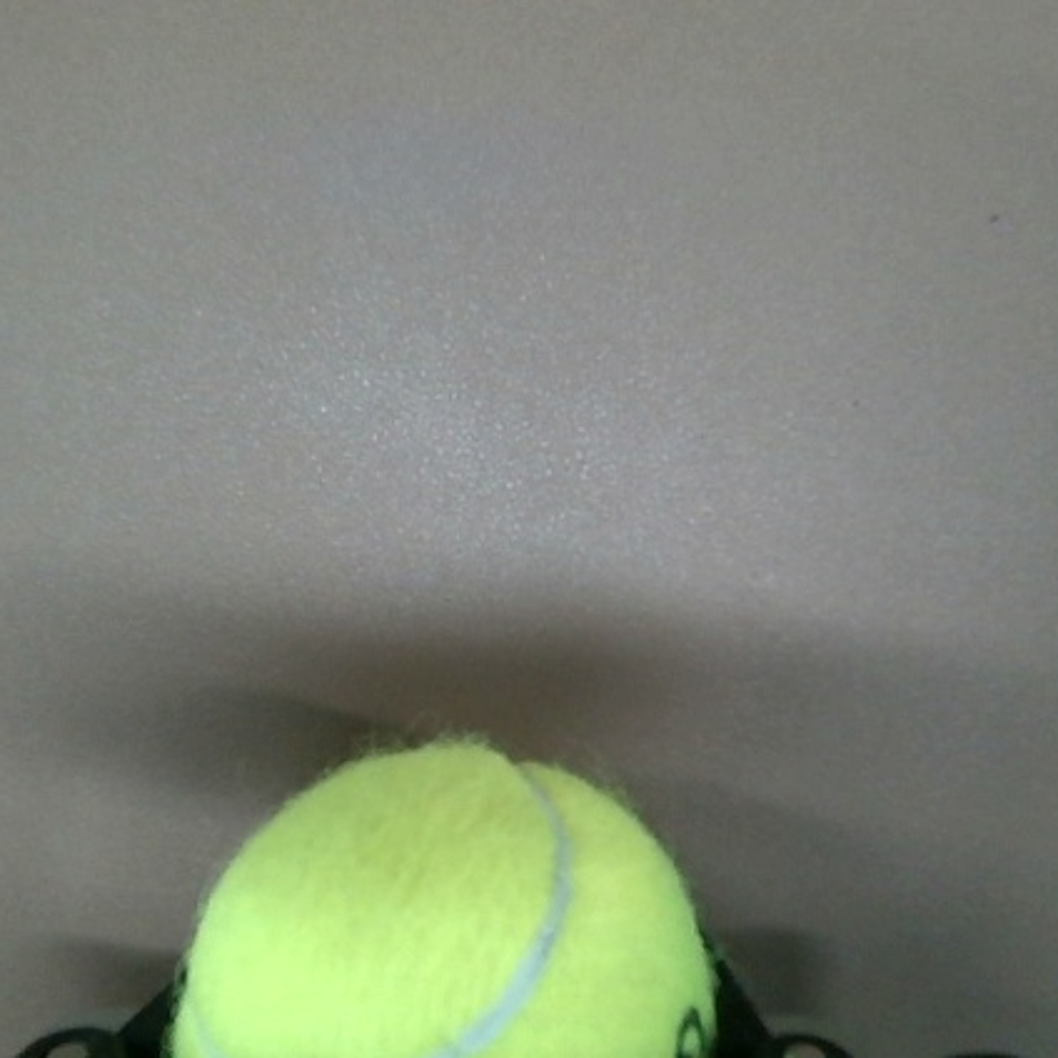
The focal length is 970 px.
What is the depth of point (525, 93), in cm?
15.3
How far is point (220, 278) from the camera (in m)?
0.15
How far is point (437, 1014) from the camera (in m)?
0.10
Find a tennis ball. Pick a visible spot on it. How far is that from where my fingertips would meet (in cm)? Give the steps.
Where the fingertips would meet: at (476, 954), depth ~ 16.4 cm
Tennis ball: at (447, 986), depth ~ 9.8 cm
Ahead = object depth - fingertip depth = 9.8 - 16.4 = -6.6 cm
Right of the fingertips ~ 0.1 cm
Down from the fingertips ~ -2.0 cm
Total distance = sqrt(ahead**2 + right**2 + down**2) = sqrt((-6.6)**2 + 0.1**2 + (-2.0)**2) = 6.9 cm
